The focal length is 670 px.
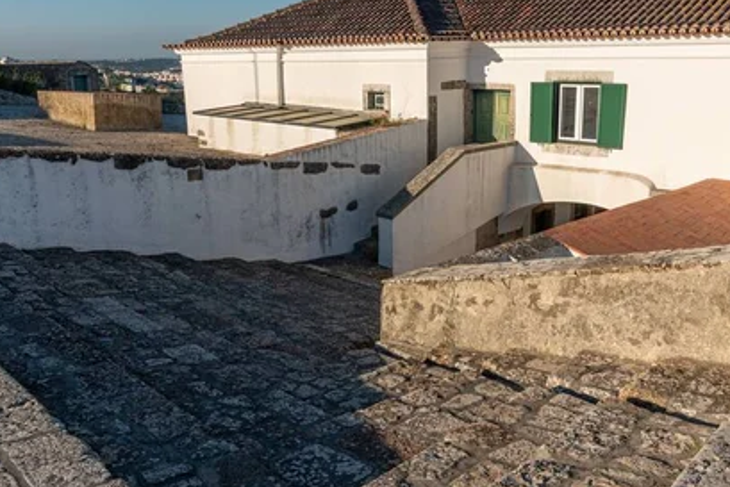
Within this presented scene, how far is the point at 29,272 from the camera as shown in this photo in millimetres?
6706

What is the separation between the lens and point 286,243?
1211 centimetres

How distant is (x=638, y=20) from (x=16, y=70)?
3006cm

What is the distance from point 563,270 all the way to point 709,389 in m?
1.47

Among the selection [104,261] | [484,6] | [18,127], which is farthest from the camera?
[18,127]

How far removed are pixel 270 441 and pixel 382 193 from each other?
1084 cm

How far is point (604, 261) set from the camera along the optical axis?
16.6 feet

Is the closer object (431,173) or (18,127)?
(431,173)

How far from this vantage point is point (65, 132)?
20098 millimetres

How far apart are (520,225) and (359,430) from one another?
518 inches

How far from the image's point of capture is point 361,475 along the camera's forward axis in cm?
350

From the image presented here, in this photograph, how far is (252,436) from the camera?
13.1ft

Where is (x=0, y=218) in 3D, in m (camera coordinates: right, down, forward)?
(-4.06, -0.28, 7.49)

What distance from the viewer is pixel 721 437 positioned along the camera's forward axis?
113 inches

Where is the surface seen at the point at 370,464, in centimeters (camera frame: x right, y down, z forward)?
(3, 116, 361)

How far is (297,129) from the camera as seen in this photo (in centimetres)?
1518

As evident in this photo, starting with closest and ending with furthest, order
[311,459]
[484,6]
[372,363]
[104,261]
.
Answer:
[311,459] → [372,363] → [104,261] → [484,6]

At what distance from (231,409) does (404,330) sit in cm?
234

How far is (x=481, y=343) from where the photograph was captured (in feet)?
18.8

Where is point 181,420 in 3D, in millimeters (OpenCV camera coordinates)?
(-1059, 1014, 3939)

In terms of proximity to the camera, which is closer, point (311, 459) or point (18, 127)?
point (311, 459)

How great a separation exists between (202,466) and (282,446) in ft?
1.69
